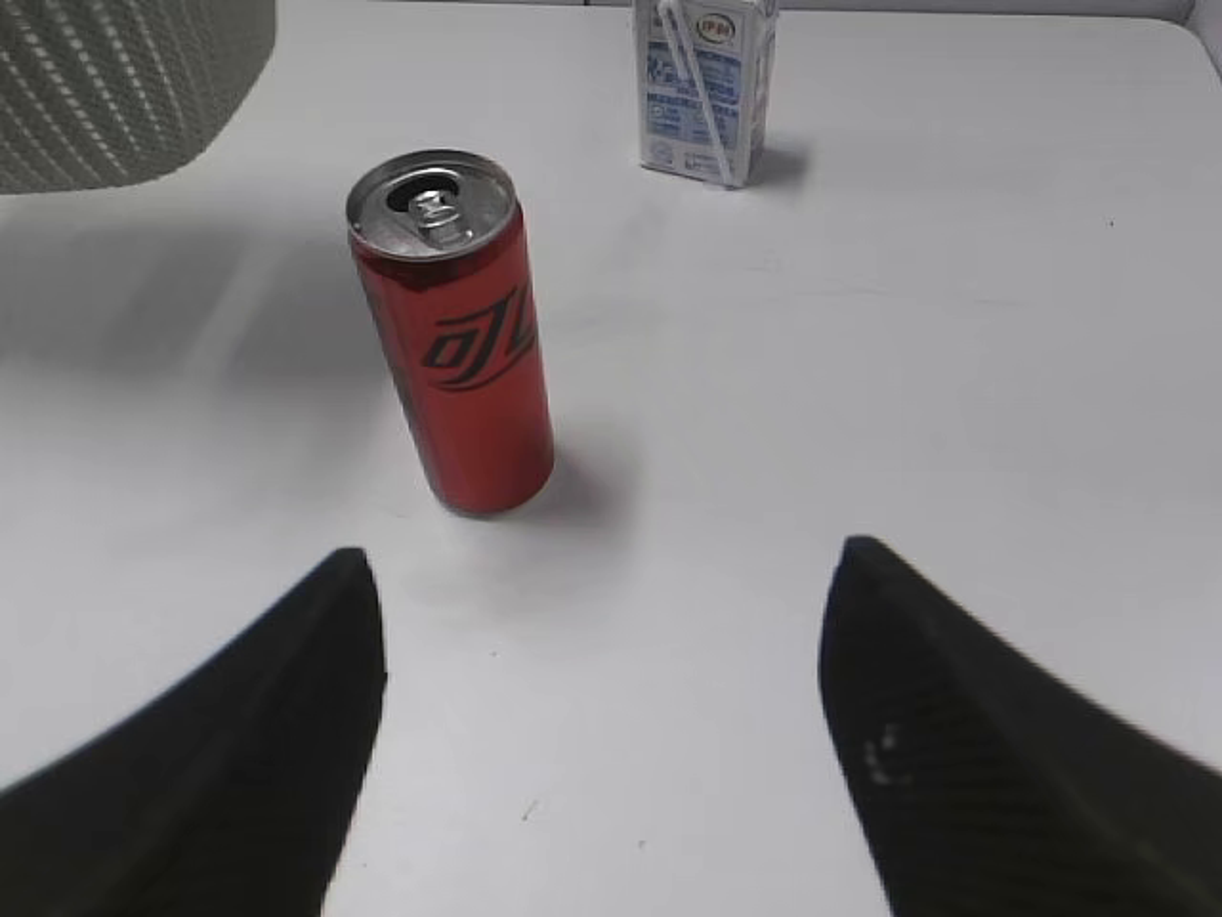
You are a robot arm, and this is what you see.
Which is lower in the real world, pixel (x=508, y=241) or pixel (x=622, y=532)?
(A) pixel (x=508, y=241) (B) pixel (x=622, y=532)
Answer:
(B) pixel (x=622, y=532)
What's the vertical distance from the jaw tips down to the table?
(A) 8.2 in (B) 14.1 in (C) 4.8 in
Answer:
(A) 8.2 in
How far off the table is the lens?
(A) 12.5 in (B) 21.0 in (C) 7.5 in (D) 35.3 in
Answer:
(A) 12.5 in
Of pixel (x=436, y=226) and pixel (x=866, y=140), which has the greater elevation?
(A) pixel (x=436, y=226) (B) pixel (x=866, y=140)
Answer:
(A) pixel (x=436, y=226)
